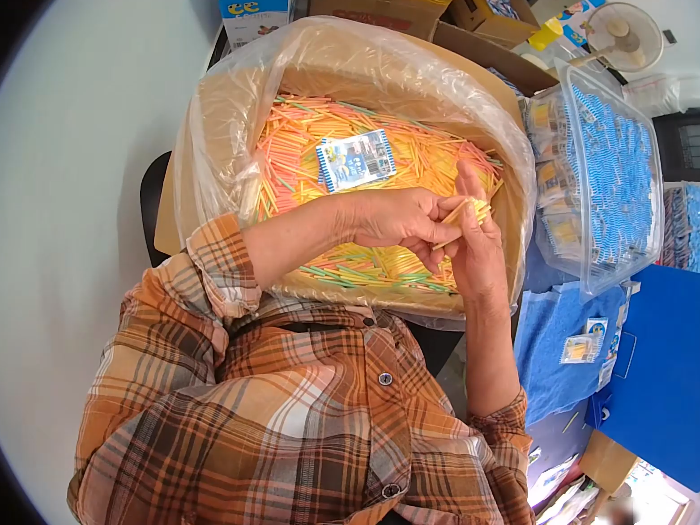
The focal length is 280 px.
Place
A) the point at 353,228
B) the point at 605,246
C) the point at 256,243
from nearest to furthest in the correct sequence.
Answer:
the point at 256,243, the point at 353,228, the point at 605,246

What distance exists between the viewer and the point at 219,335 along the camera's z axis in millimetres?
221

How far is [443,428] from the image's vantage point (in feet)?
0.700

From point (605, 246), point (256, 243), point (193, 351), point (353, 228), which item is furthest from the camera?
point (605, 246)

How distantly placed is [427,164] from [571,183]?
8.83 inches

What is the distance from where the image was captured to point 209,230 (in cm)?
23.2

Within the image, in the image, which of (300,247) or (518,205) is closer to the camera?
(300,247)

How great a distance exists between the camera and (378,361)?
0.234m

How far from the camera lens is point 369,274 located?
0.372 metres

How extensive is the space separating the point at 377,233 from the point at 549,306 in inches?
14.67

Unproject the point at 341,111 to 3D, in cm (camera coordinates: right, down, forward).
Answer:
(-1.7, -21.7, 35.5)

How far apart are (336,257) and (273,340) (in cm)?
17.0

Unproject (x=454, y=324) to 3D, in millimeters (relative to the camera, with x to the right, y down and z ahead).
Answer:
(157, 95, 390)

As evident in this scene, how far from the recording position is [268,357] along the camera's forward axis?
20.9 centimetres

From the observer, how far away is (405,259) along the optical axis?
1.296 feet

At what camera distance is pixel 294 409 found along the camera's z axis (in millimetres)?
171

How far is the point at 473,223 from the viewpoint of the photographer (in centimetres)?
25.5

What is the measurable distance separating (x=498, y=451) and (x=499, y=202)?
1.206 feet

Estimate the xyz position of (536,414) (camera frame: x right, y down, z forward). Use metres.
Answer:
(0.425, 0.362, 0.461)

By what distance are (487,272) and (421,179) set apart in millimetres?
201

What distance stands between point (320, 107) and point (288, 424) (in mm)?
370

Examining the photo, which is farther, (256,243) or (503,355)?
(503,355)

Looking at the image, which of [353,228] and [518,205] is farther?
[518,205]
